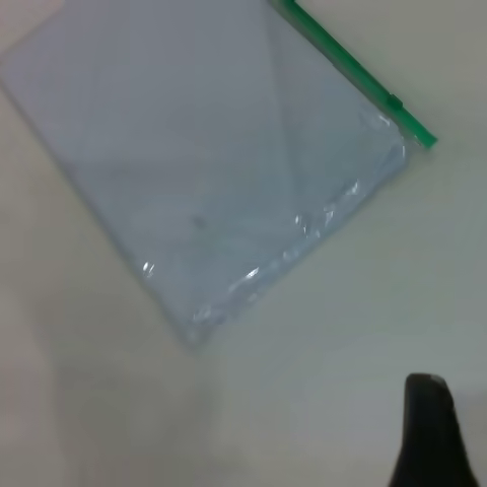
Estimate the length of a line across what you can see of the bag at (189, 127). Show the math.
Real size ≈ 21.8 cm
Endpoints: (89, 208), (318, 23)
Apparent size = √((318 − 89)² + (208 − 23)²) = 294 px
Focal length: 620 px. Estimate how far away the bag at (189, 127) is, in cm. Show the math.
Depth = focal length × real size ÷ apparent size = 620 × 21.8 ÷ 294 = 46.0 cm
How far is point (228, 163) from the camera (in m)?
0.449
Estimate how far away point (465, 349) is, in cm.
39.2
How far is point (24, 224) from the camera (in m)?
0.468
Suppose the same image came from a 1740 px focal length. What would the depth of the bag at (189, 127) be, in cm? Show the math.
Depth = focal length × real size ÷ apparent size = 1740 × 21.8 ÷ 294 = 129.0 cm
